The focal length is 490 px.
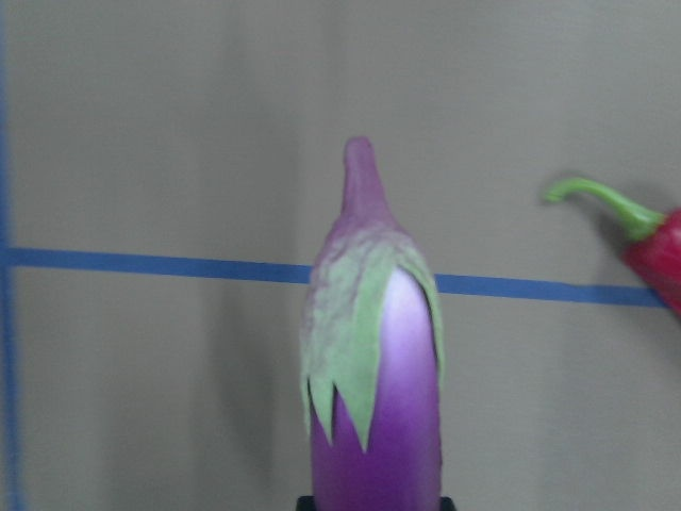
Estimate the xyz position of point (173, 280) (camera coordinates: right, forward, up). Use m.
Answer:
(-0.091, 0.270, -0.013)

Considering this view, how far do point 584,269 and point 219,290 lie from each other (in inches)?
7.79

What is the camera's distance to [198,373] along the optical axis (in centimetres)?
27.7

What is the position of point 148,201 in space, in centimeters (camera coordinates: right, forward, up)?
(-10.3, 26.5, 3.0)

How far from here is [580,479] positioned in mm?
279

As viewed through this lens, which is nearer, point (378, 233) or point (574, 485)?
point (378, 233)

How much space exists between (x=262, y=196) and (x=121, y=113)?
0.09 meters

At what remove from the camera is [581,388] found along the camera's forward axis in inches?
10.76

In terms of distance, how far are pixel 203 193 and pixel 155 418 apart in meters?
0.13

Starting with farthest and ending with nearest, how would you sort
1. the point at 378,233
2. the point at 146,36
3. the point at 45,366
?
the point at 45,366, the point at 146,36, the point at 378,233

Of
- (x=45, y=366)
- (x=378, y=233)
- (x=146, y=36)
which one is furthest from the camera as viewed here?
(x=45, y=366)

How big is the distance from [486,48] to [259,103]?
120mm

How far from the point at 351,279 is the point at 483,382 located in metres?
0.19

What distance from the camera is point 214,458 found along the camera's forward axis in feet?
0.93

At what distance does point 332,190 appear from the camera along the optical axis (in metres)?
0.26

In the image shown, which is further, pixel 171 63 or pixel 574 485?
pixel 574 485

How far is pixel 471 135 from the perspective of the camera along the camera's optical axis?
25.8 cm

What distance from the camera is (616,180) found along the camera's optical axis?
0.851 ft

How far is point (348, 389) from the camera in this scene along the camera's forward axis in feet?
0.34

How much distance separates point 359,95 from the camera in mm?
256

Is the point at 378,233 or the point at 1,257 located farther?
the point at 1,257

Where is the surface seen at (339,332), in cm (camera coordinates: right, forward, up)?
(0.0, 10.4, -1.6)

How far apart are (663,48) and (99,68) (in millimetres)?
292
